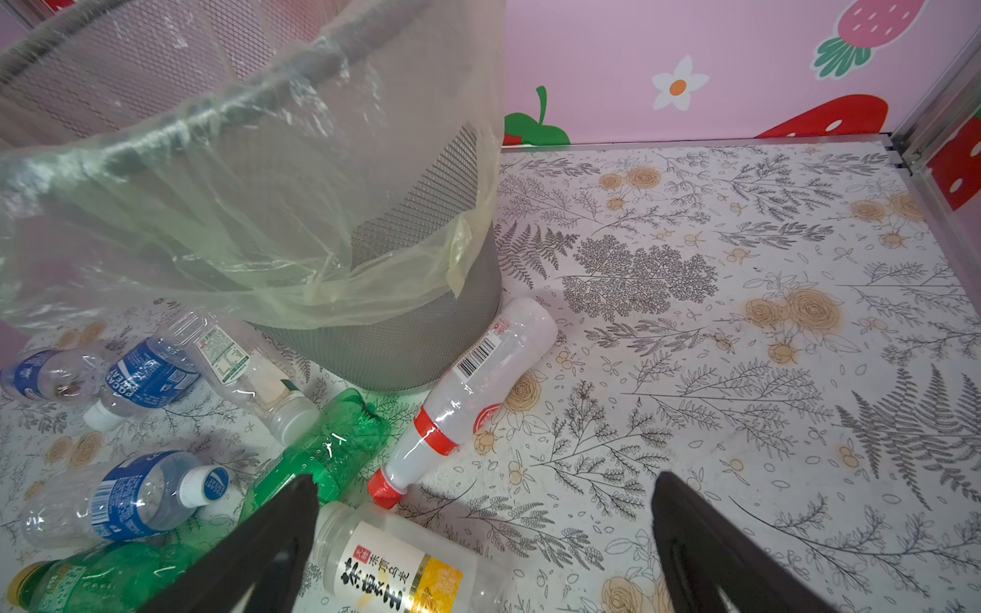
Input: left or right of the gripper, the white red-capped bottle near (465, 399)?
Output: left
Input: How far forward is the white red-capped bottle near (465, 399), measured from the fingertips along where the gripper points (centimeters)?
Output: 15.8
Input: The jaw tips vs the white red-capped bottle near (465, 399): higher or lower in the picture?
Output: lower
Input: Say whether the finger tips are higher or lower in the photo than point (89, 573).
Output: higher
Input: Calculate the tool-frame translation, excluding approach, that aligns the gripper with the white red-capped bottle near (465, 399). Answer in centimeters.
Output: 1.3 to the left / 11.0 down
